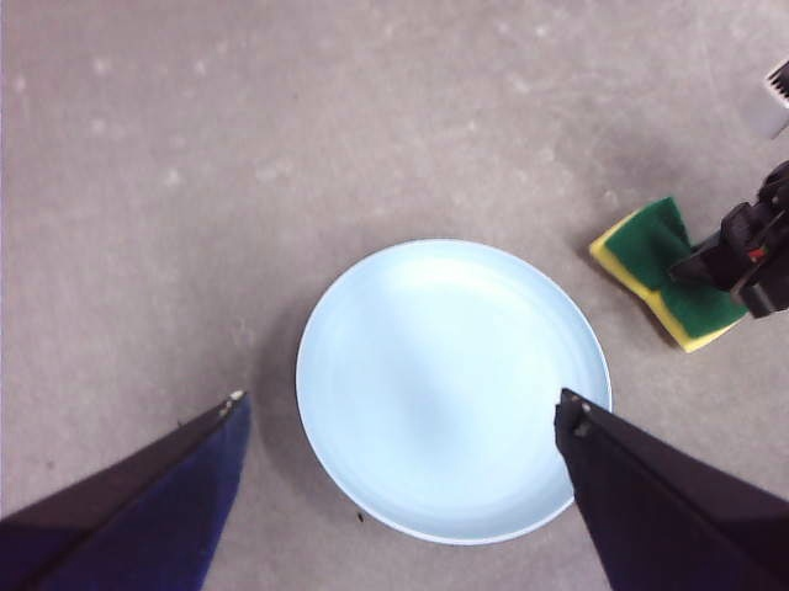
If I flick the sponge at (639, 249) sideways toward whichever left-or-right border of the image is closest, does it go left or right? Answer: right
Seen from the wrist camera, if a straight sideways move brings the gripper against the sponge at (639, 249), which side of the sponge at (639, 249), right or left, stays untouched? Answer: right
